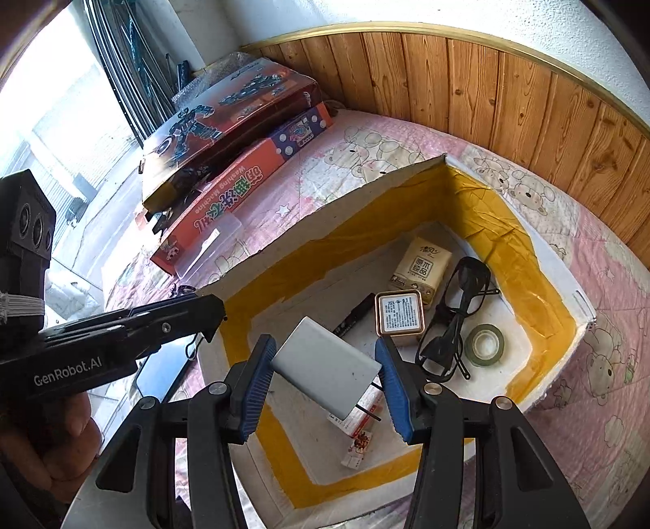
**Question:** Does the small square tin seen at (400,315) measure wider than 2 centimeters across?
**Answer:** yes

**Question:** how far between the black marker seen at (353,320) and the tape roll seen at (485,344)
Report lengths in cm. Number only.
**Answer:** 15.6

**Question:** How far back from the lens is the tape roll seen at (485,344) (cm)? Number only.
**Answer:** 22.8

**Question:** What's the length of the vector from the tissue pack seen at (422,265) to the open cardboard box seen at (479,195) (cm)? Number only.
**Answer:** 10.2

